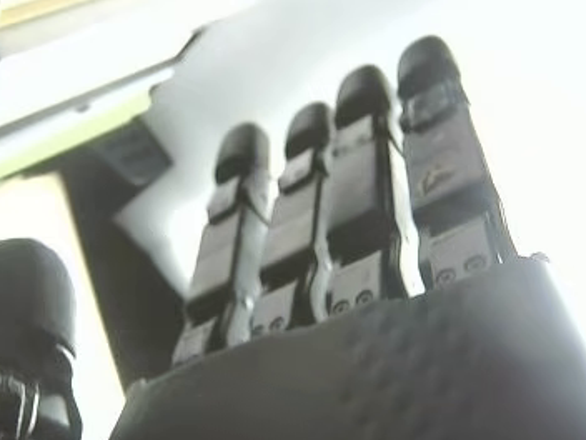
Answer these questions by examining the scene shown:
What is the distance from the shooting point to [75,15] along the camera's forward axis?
0.649 ft

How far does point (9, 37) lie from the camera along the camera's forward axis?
0.18 meters

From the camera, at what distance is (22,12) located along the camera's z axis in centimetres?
17.9

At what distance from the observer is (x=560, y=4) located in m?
0.35
